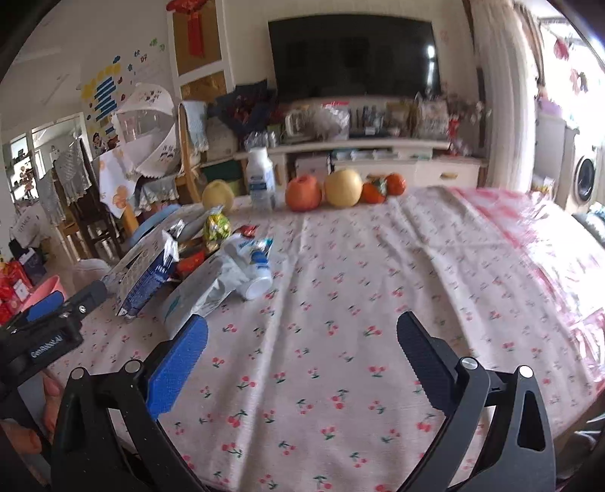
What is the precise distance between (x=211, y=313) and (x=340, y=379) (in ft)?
0.550

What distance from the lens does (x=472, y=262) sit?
269 mm

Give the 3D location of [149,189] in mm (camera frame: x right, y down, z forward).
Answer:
(-1096, -433, 1340)

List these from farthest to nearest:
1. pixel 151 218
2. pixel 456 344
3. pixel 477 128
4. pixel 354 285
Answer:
pixel 477 128 > pixel 151 218 > pixel 354 285 > pixel 456 344

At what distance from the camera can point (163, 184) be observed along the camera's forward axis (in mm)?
1340

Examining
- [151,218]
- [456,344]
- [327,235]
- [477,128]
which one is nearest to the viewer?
[456,344]

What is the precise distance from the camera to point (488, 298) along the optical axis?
0.211 metres

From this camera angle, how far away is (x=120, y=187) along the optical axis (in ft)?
3.578

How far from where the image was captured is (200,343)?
9.9 cm

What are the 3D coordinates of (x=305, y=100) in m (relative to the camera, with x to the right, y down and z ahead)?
(0.007, -1.065, 1.406)

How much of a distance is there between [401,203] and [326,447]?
17.62 inches

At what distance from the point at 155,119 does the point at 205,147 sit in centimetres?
44.8

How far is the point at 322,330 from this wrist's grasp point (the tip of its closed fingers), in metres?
0.106

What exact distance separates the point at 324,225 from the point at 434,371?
0.354m

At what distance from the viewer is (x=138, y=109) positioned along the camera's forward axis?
2.984ft

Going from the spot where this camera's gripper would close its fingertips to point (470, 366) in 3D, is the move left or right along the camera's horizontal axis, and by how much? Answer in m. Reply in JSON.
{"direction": "right", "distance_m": 0.056}

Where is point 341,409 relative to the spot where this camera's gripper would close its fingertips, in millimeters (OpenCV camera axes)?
(28, 89, 23)

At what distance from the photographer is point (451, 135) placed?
3.981 ft

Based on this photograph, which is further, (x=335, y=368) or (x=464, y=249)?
(x=464, y=249)

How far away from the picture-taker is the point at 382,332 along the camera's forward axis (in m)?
0.210

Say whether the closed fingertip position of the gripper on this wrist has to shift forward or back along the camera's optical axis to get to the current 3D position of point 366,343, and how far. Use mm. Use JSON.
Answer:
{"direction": "forward", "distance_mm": 75}

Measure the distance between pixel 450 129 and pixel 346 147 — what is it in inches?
29.86

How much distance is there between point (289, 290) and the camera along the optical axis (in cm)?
28.1

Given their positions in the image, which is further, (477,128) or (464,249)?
(477,128)

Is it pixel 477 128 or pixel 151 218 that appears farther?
pixel 477 128

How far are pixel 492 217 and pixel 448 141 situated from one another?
4.055 ft

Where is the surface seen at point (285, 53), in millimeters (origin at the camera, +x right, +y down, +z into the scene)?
(-131, -1379, 1192)
